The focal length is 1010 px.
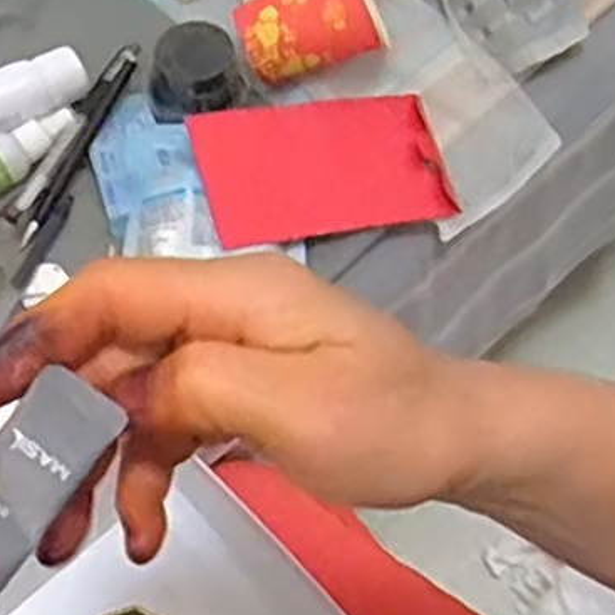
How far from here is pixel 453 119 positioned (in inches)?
26.03

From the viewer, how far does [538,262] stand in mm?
827

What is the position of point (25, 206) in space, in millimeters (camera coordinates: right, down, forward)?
(-168, -60, 594)

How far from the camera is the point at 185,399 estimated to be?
248mm

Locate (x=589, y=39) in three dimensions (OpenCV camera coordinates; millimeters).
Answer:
(194, -185, 695)

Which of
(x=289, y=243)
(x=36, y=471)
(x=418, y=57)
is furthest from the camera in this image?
(x=418, y=57)

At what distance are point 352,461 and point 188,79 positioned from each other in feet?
1.297

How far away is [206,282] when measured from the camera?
25.8cm

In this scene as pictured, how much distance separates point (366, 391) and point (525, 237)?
539 mm

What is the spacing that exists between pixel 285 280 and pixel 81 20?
49.3 cm

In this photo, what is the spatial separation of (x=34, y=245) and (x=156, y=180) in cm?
8.3

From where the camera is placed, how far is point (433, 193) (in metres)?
0.629

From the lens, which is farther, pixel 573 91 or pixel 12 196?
pixel 573 91

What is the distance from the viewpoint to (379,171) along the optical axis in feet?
2.045

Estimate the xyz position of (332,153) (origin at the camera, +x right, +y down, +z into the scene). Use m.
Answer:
(0.015, -0.094, 0.612)

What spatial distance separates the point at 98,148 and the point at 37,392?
0.390 meters

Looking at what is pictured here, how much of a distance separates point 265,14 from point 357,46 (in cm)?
6.0

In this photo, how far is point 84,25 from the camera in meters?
0.688

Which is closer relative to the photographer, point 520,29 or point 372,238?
point 372,238

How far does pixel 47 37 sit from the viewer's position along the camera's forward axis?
2.243 feet

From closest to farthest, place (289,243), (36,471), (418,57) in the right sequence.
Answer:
(36,471) → (289,243) → (418,57)

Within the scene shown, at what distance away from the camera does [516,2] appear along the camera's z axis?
689 mm

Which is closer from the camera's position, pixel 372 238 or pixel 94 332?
pixel 94 332
